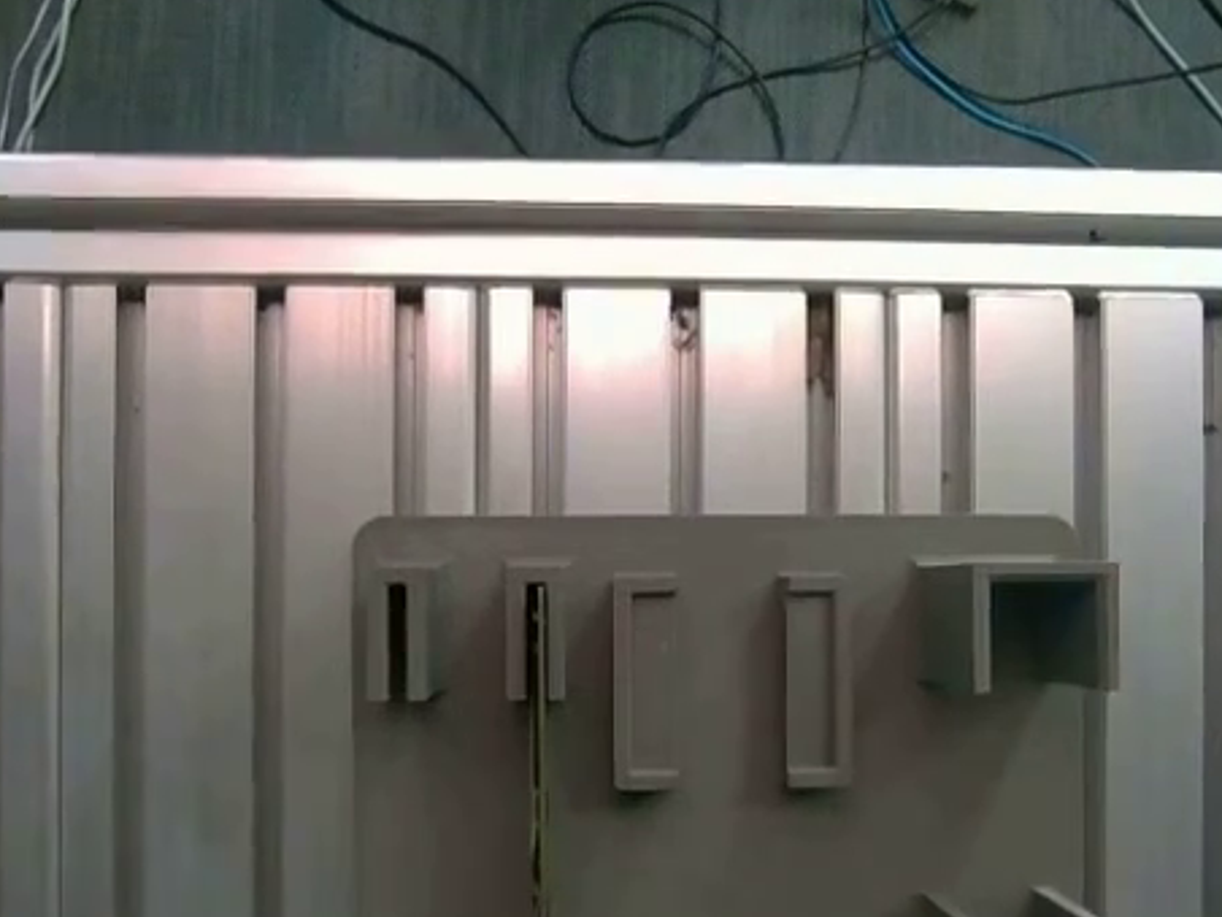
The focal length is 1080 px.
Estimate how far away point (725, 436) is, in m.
0.31
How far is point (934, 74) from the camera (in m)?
1.16
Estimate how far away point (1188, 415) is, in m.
0.32
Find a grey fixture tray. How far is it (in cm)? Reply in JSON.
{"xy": [820, 739], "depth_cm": 29.3}
